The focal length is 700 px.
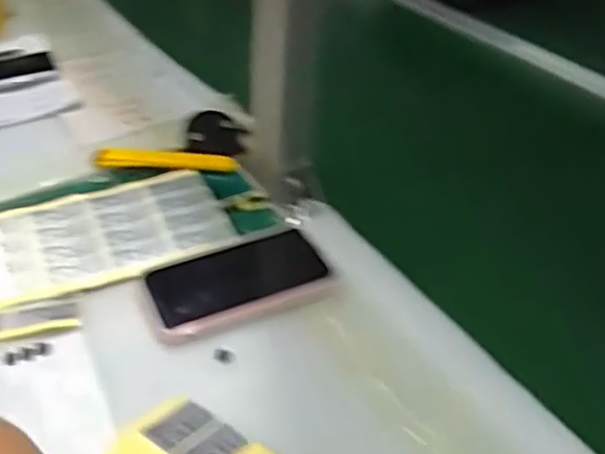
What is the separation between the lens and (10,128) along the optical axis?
2.354 ft

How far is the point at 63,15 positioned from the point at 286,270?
2.233ft

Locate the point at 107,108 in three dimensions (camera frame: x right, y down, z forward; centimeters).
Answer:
(-22.0, -13.3, 76.3)

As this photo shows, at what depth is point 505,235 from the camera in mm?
885

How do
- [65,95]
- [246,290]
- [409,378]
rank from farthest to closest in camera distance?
[65,95] > [246,290] > [409,378]

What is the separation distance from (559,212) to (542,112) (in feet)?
0.406

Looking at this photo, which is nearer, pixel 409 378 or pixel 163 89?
pixel 409 378

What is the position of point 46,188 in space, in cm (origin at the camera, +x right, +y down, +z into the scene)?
(-24.5, -3.6, 64.3)

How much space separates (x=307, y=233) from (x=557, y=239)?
40.6cm

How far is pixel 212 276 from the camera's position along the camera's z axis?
1.821ft

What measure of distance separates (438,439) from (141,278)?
0.243 m

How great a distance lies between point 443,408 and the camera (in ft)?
1.577

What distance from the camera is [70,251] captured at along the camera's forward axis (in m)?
0.582

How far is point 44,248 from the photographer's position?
58.2 cm

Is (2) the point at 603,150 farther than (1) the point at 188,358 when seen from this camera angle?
Yes

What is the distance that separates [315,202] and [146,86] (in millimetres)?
298

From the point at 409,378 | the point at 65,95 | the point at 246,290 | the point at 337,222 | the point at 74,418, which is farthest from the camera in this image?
the point at 65,95

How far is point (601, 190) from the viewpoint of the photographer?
33.61 inches

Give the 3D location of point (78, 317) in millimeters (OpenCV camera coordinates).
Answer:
(-168, 69, 516)

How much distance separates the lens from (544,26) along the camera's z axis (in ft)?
4.080

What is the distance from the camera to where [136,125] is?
0.734m

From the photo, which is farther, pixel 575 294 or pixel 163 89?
pixel 575 294

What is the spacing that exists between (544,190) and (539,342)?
0.643 feet
